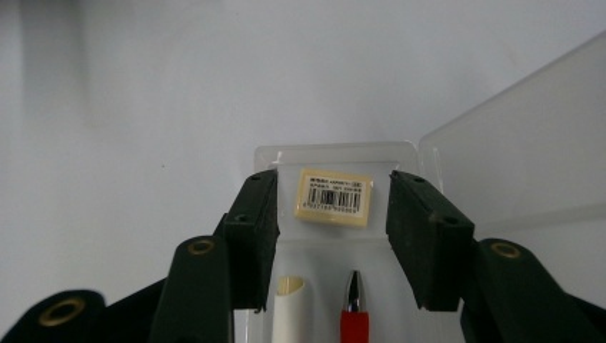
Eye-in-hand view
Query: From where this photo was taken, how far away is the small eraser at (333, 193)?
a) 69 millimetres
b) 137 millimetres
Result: b)
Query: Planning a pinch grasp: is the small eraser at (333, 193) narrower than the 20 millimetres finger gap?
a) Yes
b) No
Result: b)
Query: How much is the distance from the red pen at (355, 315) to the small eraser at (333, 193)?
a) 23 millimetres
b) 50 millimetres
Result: b)
